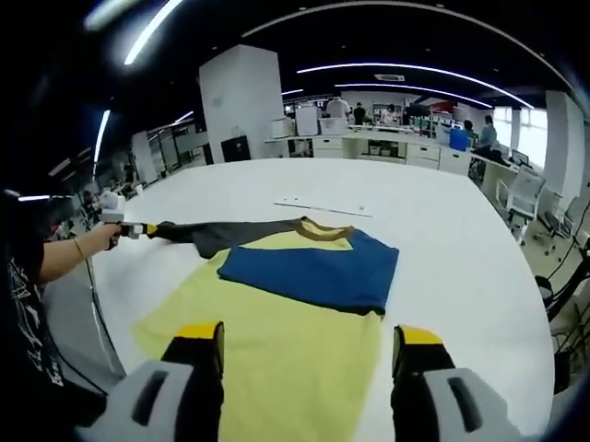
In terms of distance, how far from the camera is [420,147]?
170.6 cm

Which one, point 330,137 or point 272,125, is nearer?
point 330,137

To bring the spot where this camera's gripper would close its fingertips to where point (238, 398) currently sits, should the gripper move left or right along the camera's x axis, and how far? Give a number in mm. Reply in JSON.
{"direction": "left", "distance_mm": 88}

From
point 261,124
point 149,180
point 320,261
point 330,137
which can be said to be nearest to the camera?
point 320,261

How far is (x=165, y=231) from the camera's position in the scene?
1.411 ft

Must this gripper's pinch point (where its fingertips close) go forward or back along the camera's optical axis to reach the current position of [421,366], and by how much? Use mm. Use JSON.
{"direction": "back", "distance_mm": 69}

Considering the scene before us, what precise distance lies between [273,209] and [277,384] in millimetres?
450

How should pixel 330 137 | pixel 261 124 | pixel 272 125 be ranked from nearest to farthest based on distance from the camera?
pixel 330 137
pixel 272 125
pixel 261 124

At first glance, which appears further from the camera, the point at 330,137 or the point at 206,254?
the point at 330,137

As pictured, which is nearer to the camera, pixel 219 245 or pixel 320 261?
pixel 320 261

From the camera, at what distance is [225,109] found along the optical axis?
2357mm

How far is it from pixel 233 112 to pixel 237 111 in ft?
0.198

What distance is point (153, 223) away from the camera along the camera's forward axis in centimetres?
60.4

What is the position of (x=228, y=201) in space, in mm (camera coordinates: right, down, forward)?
(-275, -128, 653)

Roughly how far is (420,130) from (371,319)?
18.536ft

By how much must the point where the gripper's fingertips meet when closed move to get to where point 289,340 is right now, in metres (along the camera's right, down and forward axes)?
(-0.030, 0.077, 0.096)

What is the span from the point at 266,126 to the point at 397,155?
119.21 inches

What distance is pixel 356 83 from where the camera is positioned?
447.7cm

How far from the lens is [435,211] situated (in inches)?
17.93

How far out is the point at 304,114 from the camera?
2102 mm

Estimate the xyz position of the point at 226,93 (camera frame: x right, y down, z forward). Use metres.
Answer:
(-1.211, -2.222, 2.219)

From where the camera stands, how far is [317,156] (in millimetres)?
2286

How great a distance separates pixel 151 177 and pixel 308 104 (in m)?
4.887

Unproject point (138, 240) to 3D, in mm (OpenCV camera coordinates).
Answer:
(-583, 14, 500)

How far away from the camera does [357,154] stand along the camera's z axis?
105.67 inches

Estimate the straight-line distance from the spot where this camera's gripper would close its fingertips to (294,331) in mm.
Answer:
129

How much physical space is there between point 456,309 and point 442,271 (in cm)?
8.6
